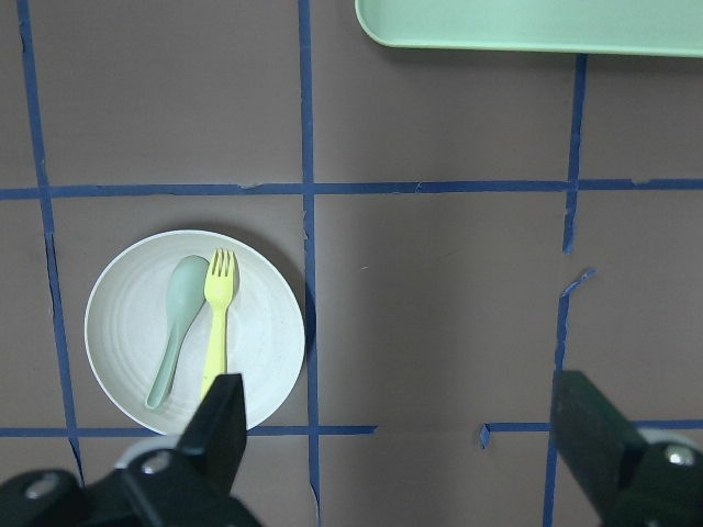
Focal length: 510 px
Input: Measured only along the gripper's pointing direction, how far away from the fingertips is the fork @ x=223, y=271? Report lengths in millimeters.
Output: Roughly 303 mm.
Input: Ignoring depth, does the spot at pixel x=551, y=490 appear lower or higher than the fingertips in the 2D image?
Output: In the 2D image, the spot at pixel x=551, y=490 appears lower than the fingertips.
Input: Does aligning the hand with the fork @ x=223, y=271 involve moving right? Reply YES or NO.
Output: NO
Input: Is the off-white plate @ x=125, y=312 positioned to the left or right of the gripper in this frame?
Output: From what I can see, left.
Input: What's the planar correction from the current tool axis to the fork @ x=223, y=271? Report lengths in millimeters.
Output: It's 142 mm left and 34 mm down.
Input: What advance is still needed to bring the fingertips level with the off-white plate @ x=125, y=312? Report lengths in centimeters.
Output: Around 30.7 cm to go.
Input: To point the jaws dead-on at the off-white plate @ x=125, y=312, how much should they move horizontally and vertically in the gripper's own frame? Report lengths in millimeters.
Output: You'd move 238 mm left and 74 mm down.
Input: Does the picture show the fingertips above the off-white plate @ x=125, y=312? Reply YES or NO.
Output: NO.
